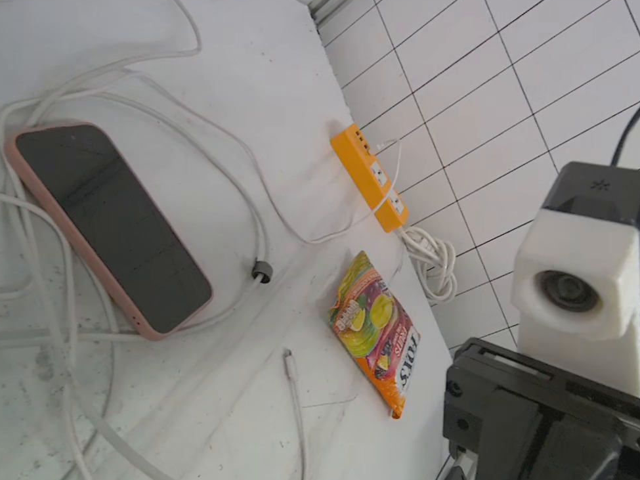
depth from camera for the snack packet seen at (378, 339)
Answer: 0.510 meters.
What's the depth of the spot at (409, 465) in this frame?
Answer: 0.515 meters.
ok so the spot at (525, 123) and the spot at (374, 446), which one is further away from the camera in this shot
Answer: The spot at (525, 123).
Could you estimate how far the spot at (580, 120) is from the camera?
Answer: 0.619 meters.
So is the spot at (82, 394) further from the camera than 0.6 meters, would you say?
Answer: No.
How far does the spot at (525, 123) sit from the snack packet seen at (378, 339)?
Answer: 0.405 meters.
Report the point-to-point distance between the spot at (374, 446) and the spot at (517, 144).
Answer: 0.477 meters.
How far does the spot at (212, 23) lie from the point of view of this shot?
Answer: 0.546 meters.
